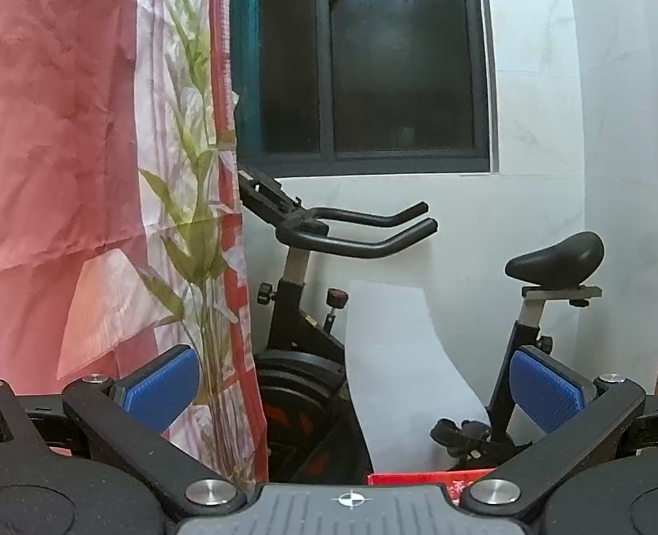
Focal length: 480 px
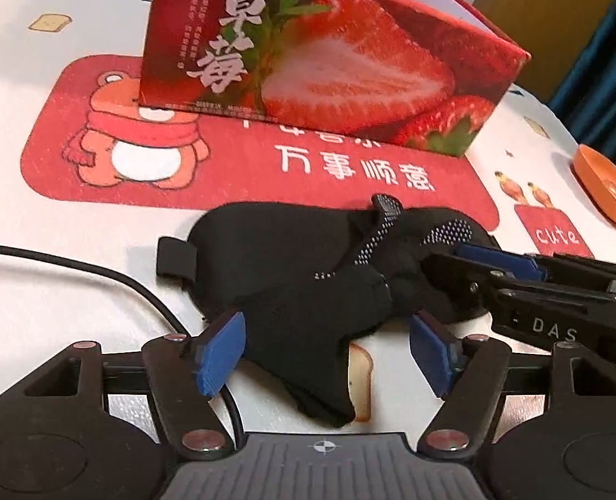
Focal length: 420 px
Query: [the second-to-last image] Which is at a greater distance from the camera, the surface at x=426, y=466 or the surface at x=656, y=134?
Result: the surface at x=426, y=466
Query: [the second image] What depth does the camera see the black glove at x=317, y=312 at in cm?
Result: approx. 18.8 cm
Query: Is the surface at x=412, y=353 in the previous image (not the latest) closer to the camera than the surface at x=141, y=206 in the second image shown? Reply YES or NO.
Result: NO
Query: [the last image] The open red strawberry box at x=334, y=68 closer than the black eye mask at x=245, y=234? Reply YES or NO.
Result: NO
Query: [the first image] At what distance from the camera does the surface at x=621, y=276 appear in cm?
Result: approx. 102.5 cm
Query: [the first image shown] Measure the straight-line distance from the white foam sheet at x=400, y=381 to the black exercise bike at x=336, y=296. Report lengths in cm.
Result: approx. 26.3 cm
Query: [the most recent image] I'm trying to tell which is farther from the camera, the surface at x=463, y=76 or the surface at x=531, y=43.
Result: the surface at x=531, y=43
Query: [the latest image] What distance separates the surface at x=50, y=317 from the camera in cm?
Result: approx. 16.6 cm
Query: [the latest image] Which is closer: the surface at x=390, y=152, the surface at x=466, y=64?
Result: the surface at x=466, y=64
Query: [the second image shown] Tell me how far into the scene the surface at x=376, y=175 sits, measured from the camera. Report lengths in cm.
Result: approx. 31.7 cm
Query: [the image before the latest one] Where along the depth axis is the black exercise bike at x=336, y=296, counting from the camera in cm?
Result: approx. 112.4 cm
